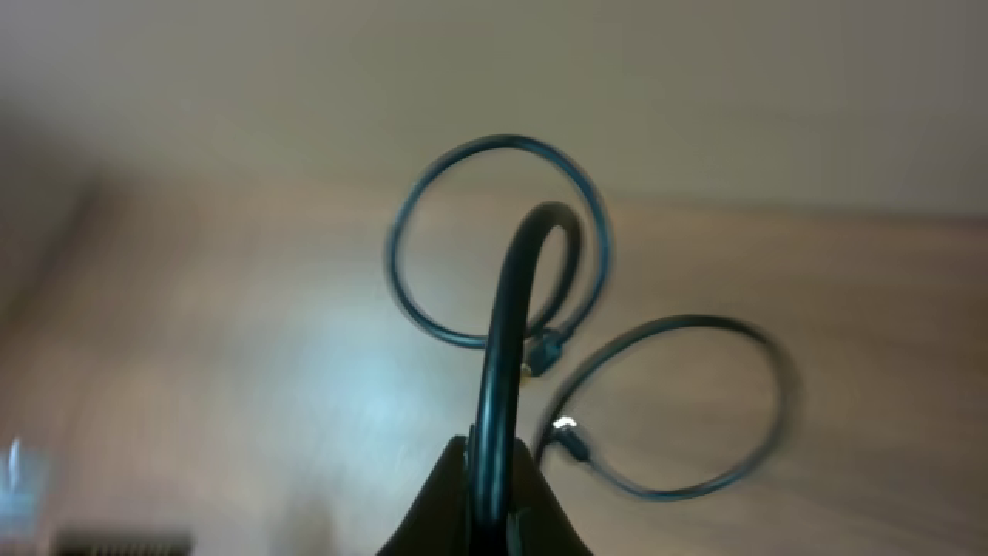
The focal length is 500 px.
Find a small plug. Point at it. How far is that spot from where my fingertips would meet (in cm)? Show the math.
Where the fingertips would meet: at (487, 460), depth ≈ 9.5 cm
Small plug: at (567, 434), depth ≈ 43.0 cm
Ahead = object depth - fingertip depth = 43.0 - 9.5 = 33.5 cm
Right of the fingertips ≈ 6.7 cm
Down from the fingertips ≈ 10.1 cm
Distance = √(ahead² + right² + down²) = √(33.5² + 6.7² + 10.1²) = 35.6 cm
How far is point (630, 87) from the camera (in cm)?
36.9
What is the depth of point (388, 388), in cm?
50.2
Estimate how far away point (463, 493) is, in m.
0.069
